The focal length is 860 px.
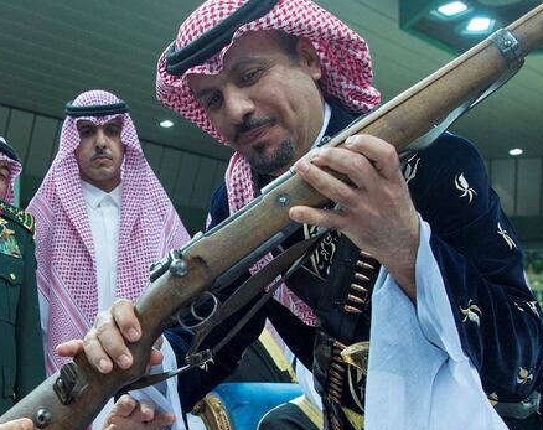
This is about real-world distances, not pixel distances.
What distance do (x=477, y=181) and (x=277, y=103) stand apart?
1.37ft

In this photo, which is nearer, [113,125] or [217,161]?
[113,125]

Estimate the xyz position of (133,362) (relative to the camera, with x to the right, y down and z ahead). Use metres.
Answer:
(-0.24, 0.26, 1.48)

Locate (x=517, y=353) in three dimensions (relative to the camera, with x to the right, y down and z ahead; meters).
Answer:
(0.40, 0.23, 1.40)

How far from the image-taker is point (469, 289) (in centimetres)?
134

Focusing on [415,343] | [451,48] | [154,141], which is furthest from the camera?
[154,141]

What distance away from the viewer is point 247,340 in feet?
6.02

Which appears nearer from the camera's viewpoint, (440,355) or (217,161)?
(440,355)

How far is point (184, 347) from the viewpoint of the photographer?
1715 mm

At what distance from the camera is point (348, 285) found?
151 cm

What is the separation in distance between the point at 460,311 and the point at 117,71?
422 inches

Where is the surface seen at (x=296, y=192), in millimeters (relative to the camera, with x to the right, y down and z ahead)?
(41, -36, 1405)

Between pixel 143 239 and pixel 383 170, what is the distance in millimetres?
2631

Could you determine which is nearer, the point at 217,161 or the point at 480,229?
the point at 480,229

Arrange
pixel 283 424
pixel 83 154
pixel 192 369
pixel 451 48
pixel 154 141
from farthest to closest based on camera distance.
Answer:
pixel 154 141 → pixel 451 48 → pixel 83 154 → pixel 283 424 → pixel 192 369

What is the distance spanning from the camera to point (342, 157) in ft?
4.17

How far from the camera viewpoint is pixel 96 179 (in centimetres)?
394

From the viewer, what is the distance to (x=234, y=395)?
3033 mm

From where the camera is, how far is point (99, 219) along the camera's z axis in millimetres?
3869

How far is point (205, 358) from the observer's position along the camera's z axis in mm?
1541

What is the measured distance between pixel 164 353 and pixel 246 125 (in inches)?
18.5

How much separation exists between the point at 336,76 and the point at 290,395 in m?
1.71

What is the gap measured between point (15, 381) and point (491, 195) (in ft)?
6.93
